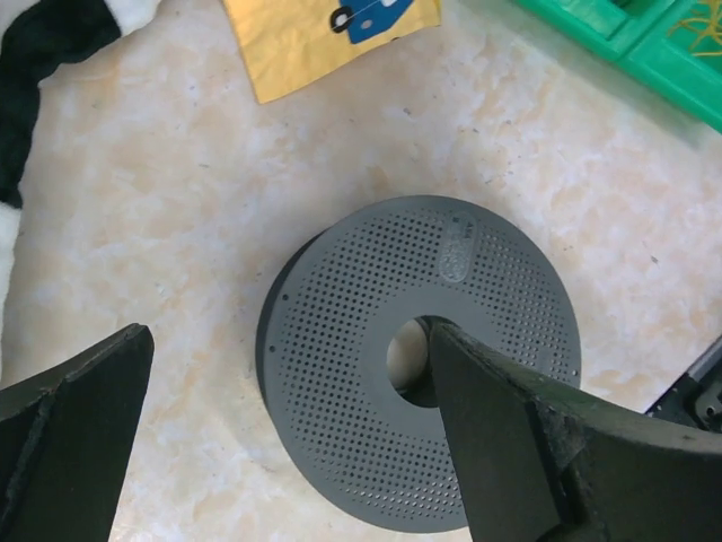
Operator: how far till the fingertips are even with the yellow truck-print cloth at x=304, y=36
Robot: Approximately 26.2 cm.
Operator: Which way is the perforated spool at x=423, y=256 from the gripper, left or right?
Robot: Easy: right.
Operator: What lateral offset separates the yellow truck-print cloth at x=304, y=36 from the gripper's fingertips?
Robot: Probably 0.9 cm to the right.
